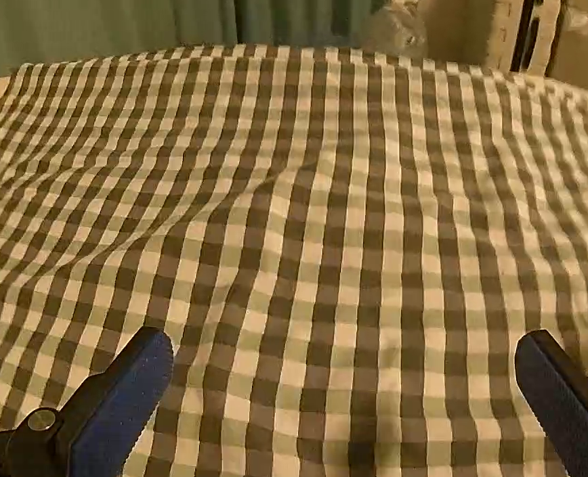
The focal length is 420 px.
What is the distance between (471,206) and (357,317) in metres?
0.096

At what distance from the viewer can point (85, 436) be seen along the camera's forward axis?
7.0 cm

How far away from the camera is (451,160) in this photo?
238 mm

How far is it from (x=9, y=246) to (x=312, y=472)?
0.207 metres

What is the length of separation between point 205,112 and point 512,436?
26.2 centimetres

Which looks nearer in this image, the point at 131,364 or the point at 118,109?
the point at 131,364

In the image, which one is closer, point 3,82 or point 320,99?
point 320,99

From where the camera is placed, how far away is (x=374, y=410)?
147 millimetres

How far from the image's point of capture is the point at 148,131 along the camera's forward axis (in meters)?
0.269

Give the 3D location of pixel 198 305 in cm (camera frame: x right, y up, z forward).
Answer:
(-4.3, -3.0, 18.2)

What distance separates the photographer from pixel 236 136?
25.9cm

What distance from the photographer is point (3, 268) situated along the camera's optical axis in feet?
0.652

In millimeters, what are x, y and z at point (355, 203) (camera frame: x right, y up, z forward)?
(32, 18, 216)

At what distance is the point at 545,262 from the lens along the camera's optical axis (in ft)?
0.612

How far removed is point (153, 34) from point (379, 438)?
152.3 centimetres

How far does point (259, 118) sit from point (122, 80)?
0.438 feet

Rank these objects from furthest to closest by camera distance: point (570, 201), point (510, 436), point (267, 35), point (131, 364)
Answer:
point (267, 35)
point (570, 201)
point (510, 436)
point (131, 364)

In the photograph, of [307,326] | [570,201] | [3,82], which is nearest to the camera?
[307,326]

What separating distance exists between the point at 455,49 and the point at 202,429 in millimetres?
1927

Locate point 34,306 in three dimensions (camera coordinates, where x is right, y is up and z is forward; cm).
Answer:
(-13.4, -3.6, 18.3)

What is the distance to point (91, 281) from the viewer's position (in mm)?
192

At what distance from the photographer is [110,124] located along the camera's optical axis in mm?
277

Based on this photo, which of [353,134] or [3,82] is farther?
[3,82]
